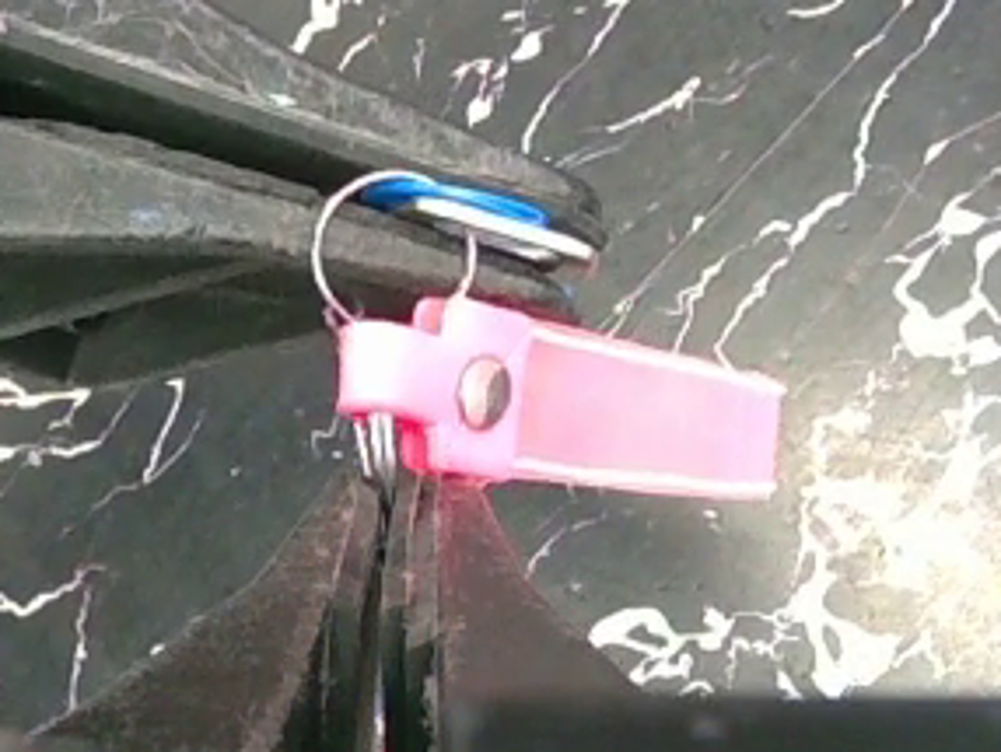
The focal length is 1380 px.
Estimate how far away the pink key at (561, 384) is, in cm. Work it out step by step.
Physical size: about 1.7 cm
Endpoints: (547, 480), (569, 331)
Apparent size = sqrt((569 - 547)^2 + (480 - 331)^2) = 151 px
Distance = focal length * physical size / apparent size = 1380 * 1.7 / 151 = 15.5 cm
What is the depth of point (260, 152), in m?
0.152
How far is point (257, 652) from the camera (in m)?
0.092
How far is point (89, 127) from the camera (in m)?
0.147
